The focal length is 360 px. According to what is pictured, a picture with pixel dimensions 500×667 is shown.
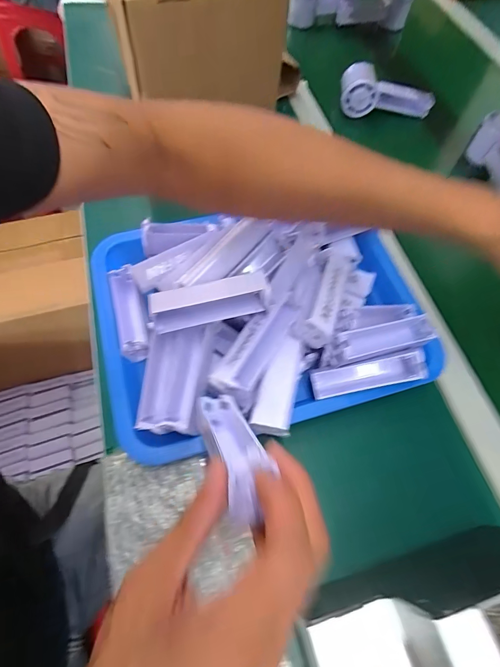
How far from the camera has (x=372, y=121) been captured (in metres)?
0.635

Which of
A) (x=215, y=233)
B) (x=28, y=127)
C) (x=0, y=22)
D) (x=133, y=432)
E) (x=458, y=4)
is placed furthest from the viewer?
(x=0, y=22)

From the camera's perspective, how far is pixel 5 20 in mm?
1569

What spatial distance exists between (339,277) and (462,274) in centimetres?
24.3

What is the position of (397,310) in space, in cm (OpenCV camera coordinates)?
(15.6, -2.4, 38.3)

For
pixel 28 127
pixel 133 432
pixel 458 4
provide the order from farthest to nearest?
pixel 458 4
pixel 133 432
pixel 28 127

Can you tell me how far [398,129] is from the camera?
651 mm

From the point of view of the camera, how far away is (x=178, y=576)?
0.546ft

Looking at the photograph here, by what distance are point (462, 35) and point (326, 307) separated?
3.480 feet

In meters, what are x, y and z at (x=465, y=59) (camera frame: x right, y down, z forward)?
(0.588, -0.746, 0.987)

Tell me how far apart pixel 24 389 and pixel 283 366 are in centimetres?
95.1

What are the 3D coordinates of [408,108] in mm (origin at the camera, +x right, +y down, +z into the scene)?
(273, -388, 624)

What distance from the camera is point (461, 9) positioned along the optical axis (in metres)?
0.936

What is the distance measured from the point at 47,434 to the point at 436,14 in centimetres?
142.0

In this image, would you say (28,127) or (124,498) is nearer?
(28,127)

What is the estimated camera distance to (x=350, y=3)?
0.759 meters

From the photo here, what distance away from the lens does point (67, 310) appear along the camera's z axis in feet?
2.577

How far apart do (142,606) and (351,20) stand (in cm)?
101.3

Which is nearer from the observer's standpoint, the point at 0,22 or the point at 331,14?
the point at 331,14

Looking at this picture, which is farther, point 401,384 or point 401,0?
point 401,0

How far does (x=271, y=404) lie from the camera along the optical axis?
0.319 meters

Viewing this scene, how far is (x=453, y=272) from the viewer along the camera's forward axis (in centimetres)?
49.7

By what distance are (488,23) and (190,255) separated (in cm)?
120.4
